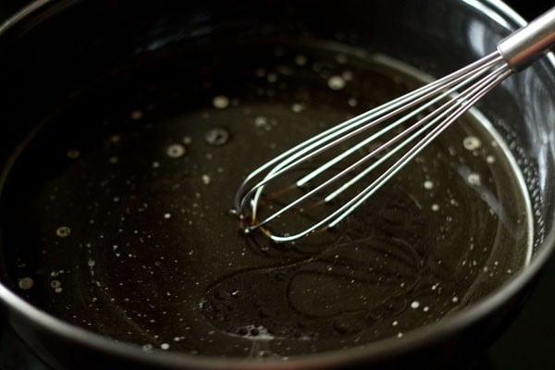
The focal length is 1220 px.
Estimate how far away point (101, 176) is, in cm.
51.2
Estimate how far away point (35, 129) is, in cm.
53.2
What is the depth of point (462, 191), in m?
0.502
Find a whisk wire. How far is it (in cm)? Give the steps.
Location: (362, 127)
Opposite edges: (245, 228), (506, 66)
Size in pixels = sqrt((506 - 245)**2 + (228 - 66)**2) = 307 px
Actual size ~ 12.0 cm
Depth = focal length * actual size / size in pixels = 1220 * 12.0 / 307 = 47.7 cm
